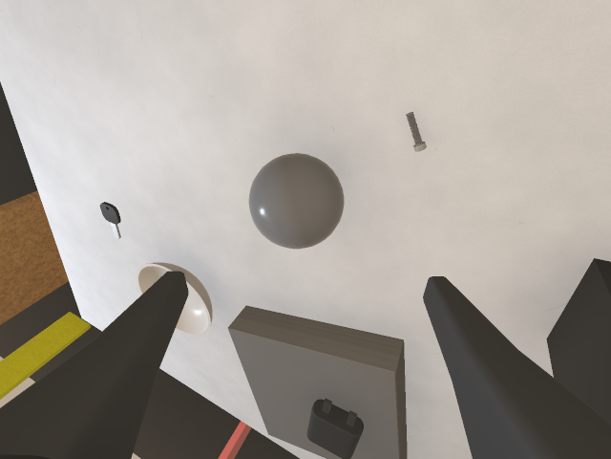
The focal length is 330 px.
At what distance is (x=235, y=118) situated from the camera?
0.22 metres

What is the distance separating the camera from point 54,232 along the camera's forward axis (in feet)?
1.39

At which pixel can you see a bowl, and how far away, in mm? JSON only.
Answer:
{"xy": [193, 307], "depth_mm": 361}

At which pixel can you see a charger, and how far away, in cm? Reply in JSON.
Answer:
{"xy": [334, 428], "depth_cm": 27.5}

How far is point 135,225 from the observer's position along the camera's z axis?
33.6cm

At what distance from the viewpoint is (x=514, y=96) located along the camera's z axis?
15.1cm

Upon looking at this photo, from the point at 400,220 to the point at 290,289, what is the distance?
12.1 cm

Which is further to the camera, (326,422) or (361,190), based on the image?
(326,422)

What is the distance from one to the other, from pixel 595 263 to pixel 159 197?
0.31 metres

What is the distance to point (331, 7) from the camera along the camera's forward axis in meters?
0.16

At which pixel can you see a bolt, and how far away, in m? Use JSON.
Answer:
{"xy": [415, 133], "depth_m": 0.173}

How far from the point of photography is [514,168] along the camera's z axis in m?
0.17

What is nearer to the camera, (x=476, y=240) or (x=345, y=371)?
(x=476, y=240)

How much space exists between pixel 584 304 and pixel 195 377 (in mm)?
456

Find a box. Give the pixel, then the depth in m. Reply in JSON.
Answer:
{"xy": [323, 369], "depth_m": 0.269}

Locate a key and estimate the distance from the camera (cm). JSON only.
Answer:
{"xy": [112, 217], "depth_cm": 34.1}

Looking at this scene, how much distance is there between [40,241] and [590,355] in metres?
1.62

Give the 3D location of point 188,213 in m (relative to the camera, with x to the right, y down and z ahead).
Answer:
(-0.103, -0.014, 0.291)

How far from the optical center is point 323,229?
0.18m

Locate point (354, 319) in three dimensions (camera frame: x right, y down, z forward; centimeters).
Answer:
(4.0, 7.4, 27.0)

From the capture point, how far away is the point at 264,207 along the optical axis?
0.18m

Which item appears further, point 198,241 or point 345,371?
point 198,241

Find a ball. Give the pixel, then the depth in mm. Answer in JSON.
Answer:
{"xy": [296, 201], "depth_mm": 170}
